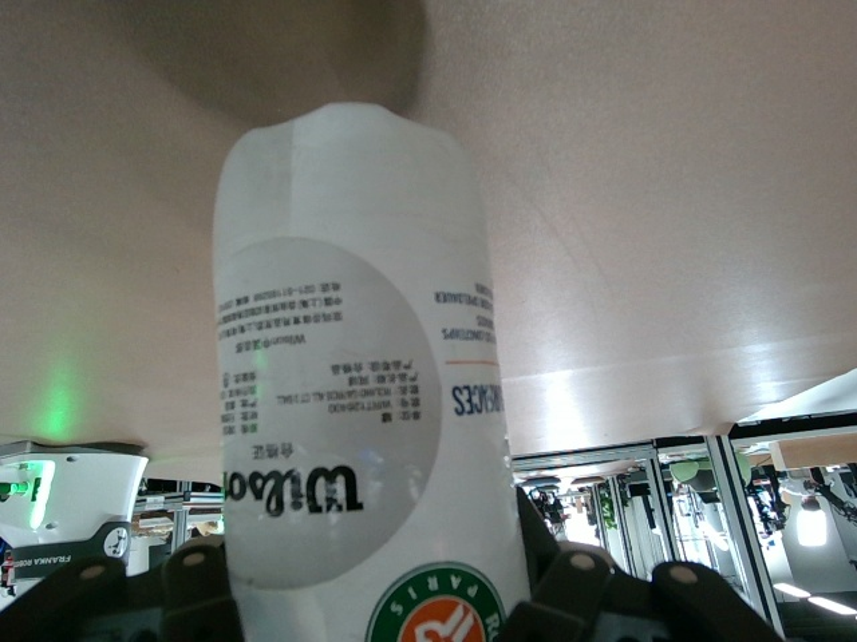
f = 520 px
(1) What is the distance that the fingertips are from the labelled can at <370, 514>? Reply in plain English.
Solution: From the fingertips, the distance to the labelled can at <370, 514> comes to 2.8 in.
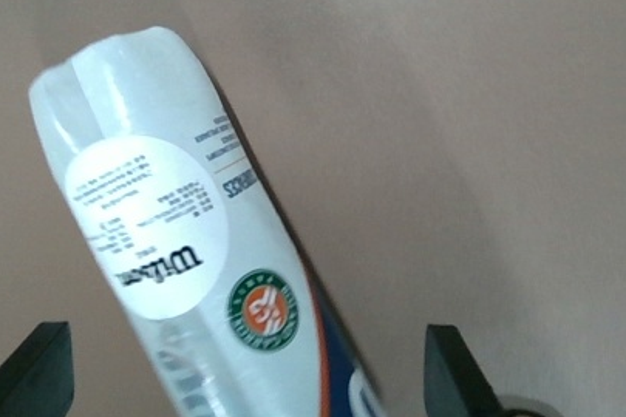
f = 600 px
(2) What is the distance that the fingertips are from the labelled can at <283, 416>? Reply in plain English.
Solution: From the fingertips, the distance to the labelled can at <283, 416> comes to 2.7 in.
